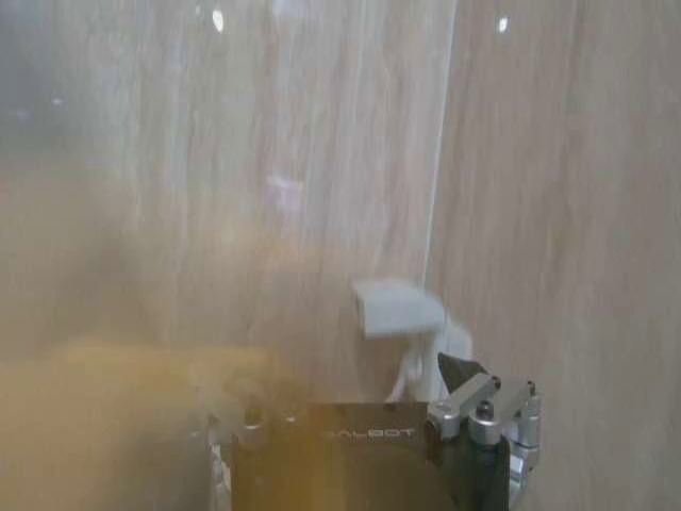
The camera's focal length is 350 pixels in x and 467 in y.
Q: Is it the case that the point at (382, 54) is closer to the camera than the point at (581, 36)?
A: No.
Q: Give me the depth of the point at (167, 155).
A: 418 mm.
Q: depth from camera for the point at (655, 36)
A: 263 mm.
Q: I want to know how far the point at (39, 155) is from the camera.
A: 408 mm.
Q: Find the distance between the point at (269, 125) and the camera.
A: 431 mm.
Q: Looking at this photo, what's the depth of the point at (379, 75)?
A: 460 mm.
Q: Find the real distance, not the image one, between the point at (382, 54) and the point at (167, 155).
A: 296 mm.
